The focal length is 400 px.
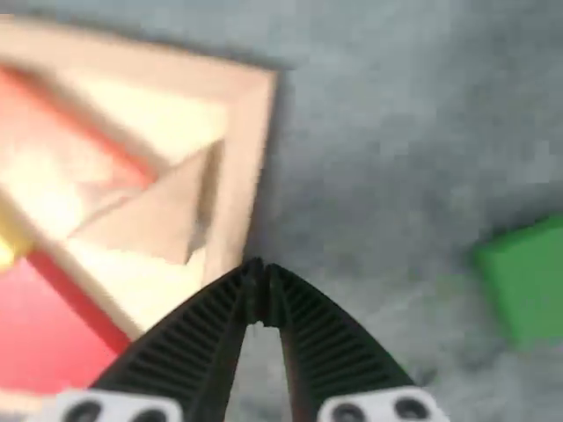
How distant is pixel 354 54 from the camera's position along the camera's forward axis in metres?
0.104

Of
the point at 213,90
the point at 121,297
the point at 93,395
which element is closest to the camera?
the point at 93,395

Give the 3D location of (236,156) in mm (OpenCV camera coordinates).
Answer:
(-15, -15, 107)

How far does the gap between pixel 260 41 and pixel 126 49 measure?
0.033 metres

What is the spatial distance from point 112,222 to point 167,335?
37mm

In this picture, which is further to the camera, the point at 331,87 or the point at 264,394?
the point at 264,394

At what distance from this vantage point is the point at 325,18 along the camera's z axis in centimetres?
10.1

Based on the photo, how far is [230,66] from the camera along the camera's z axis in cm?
9.9

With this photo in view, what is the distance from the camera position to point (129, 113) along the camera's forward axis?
10.7 centimetres

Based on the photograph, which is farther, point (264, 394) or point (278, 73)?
point (264, 394)

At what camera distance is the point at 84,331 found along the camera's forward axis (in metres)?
0.118

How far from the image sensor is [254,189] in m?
0.112

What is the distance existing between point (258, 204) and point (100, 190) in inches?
1.72

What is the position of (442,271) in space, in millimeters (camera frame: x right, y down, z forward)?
(48, 19, 124)

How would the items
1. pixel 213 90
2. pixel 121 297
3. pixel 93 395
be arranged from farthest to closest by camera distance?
pixel 121 297, pixel 213 90, pixel 93 395

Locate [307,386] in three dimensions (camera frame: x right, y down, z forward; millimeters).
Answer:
(4, 36, 81)

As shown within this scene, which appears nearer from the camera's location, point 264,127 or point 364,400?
point 364,400

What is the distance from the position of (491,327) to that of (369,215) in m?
0.057

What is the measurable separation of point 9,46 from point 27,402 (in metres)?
0.108

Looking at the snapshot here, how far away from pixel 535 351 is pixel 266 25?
0.133 metres

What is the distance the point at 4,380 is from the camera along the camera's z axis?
12.4 cm

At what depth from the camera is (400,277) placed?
12.5 cm

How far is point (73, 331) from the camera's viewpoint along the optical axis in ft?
0.389
